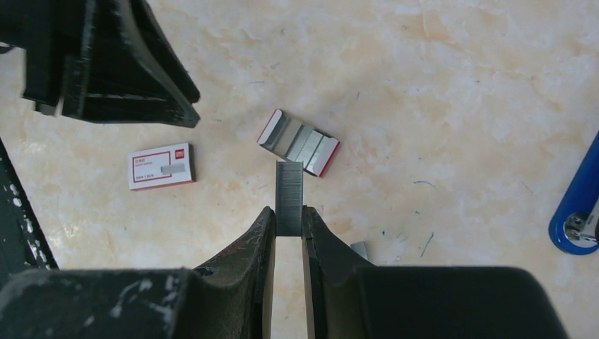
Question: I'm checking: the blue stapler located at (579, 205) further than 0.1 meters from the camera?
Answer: yes

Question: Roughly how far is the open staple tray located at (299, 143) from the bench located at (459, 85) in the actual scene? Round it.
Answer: 0.16 meters

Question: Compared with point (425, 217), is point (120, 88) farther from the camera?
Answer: no

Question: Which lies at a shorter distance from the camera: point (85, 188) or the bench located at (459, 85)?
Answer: the bench located at (459, 85)

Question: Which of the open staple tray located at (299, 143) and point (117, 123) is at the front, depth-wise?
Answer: point (117, 123)

